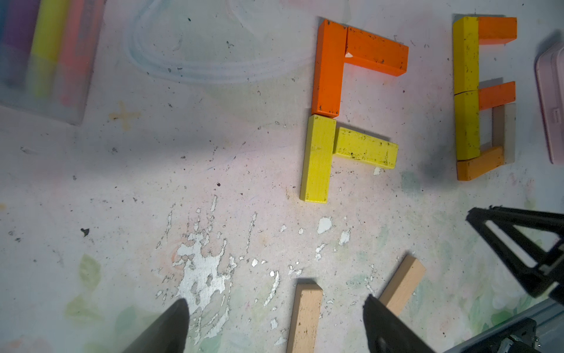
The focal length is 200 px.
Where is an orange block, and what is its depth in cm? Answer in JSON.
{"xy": [374, 53], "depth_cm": 23.0}
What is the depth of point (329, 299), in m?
0.256
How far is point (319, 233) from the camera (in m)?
0.243
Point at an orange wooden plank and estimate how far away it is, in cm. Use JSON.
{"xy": [496, 28], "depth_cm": 28.5}
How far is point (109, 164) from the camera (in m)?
0.174
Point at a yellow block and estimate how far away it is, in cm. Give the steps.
Position in the image: (320, 140)
Opposite edges: (304, 157), (331, 160)
Size in pixels = √((331 − 304)² + (160 − 157)²) = 27 px
True size ≈ 3.2 cm
Distance from the camera = focal length × true size / size in pixels = 200 × 3.2 / 27 = 23.7 cm
